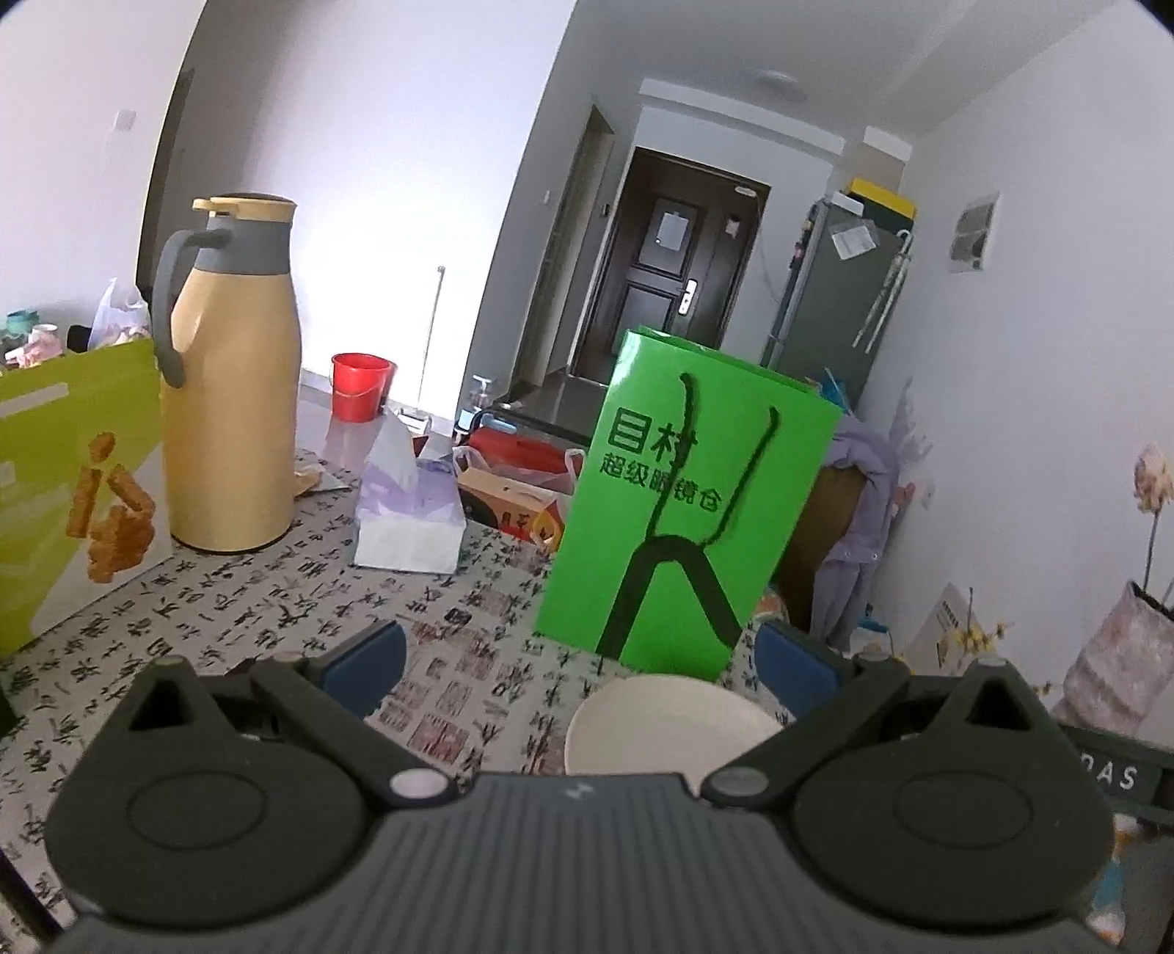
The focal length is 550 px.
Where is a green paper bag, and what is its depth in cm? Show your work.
Pixel: (706, 445)
Endpoints: (581, 476), (783, 549)
Size in pixels = sqrt((783 - 581)^2 + (549 - 476)^2) = 215 px
True size ≈ 18.0 cm
Depth = focal length * true size / size in pixels = 550 * 18.0 / 215 = 46.0 cm
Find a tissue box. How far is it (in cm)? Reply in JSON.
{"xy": [409, 528], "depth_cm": 51.2}
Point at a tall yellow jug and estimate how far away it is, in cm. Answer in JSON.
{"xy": [230, 343], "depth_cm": 38.5}
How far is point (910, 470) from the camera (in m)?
1.975
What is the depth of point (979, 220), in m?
1.661
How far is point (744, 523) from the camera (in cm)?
43.7
